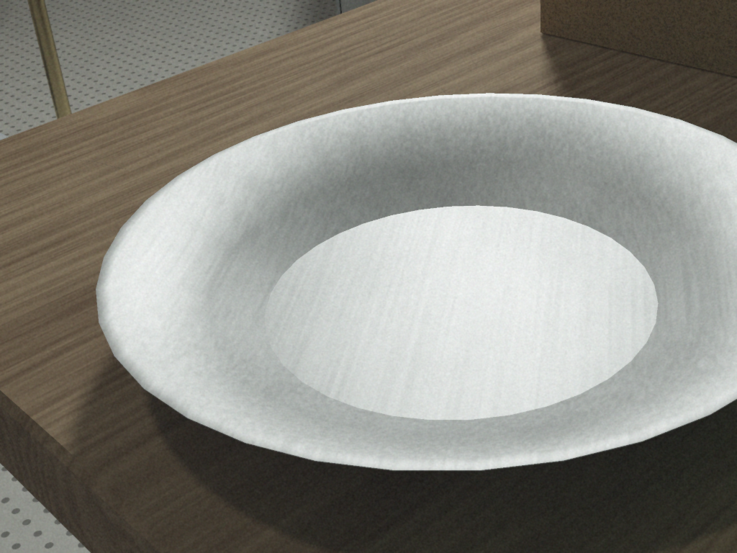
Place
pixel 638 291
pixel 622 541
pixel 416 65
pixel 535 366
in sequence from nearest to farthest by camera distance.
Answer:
pixel 622 541
pixel 535 366
pixel 638 291
pixel 416 65

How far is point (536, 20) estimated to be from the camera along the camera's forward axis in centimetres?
45.2

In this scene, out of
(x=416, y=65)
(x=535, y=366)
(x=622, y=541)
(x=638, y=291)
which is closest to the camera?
(x=622, y=541)

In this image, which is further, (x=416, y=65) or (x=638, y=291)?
(x=416, y=65)

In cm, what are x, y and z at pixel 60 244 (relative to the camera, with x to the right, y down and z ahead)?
(-8.8, -0.9, 32.6)

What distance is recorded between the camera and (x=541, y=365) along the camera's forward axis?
250mm

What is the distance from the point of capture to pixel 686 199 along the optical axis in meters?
0.29

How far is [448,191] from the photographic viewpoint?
1.048 feet

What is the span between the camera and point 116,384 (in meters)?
0.27

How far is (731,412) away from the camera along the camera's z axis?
23.7cm

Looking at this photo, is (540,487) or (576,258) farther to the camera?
(576,258)

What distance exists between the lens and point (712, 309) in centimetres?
25.2

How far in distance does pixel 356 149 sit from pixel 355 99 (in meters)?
0.08

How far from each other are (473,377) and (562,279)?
0.04 meters

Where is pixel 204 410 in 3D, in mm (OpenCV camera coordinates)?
(-31, 26, 217)

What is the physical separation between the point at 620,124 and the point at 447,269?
0.230 feet

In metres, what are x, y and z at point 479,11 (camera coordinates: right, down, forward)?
(0.046, -0.109, 0.468)

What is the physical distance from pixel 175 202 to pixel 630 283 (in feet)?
0.39

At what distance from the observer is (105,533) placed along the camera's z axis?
9.55 inches

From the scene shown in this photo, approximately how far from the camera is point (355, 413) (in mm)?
238

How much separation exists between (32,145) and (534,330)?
20.7 centimetres

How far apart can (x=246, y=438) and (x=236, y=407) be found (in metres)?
0.02
